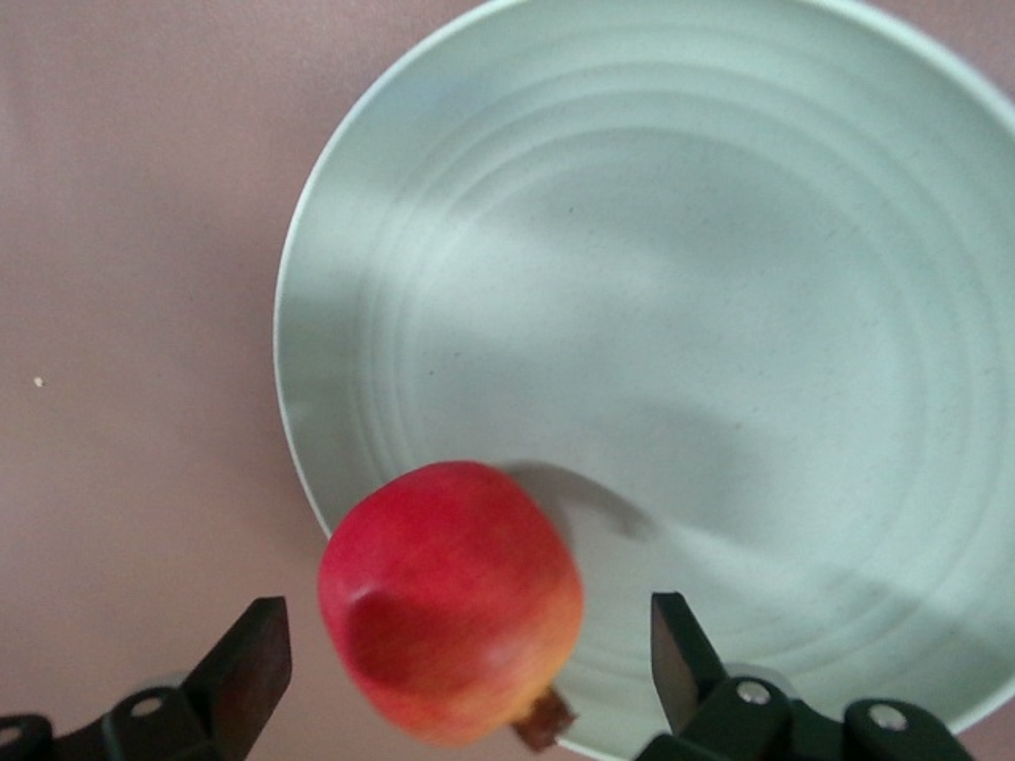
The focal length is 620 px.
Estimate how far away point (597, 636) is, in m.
0.209
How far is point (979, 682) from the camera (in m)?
0.141
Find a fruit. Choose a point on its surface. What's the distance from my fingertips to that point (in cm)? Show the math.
Where the fingertips would meet: pixel (471, 606), depth ≈ 16.4 cm
Fruit: pixel (452, 600), depth ≈ 15.6 cm
Ahead = object depth − fingertip depth = 15.6 − 16.4 = -0.8 cm
Right of the fingertips ≈ -0.4 cm
Down from the fingertips ≈ -0.4 cm
Distance = √(ahead² + right² + down²) = √((-0.8)² + (-0.4)² + (-0.4)²) = 1.0 cm
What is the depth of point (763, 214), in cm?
15.0
